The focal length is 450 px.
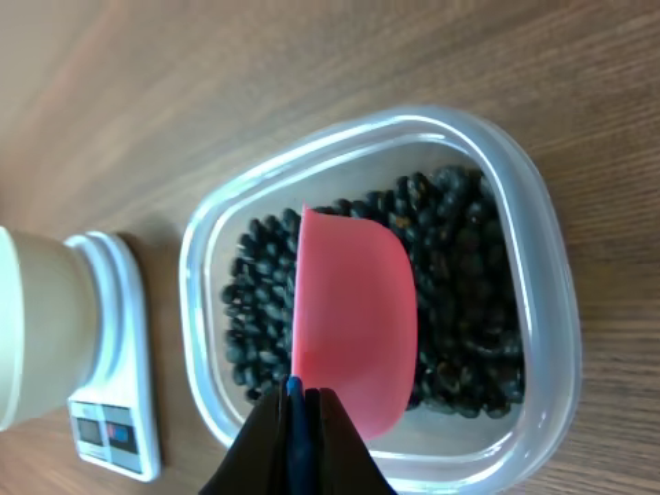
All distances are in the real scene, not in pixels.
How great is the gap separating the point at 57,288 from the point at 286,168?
255 mm

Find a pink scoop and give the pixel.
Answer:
(345,316)

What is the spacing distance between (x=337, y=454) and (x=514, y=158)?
0.285ft

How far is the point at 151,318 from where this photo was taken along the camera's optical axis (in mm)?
379

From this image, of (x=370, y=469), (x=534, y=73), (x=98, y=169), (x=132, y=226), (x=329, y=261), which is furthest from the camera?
(x=98, y=169)

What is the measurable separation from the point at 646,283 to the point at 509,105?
8.5 cm

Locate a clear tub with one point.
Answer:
(538, 275)

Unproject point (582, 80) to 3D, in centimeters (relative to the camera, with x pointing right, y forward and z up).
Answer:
(9.4, 17.2, 6.3)

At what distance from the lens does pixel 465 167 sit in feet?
0.51

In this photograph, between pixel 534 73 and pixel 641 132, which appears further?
pixel 534 73

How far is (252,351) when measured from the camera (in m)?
0.21

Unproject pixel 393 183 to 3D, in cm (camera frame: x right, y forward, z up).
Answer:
(2.4, 17.6, 2.5)

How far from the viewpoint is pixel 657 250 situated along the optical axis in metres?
0.16

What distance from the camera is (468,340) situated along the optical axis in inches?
6.14

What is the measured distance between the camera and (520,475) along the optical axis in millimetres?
113

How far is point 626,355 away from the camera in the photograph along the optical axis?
161 mm

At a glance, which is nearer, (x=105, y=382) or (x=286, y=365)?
(x=286, y=365)

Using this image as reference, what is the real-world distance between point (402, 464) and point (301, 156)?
0.361 ft

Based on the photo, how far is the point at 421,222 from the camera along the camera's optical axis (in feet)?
0.55
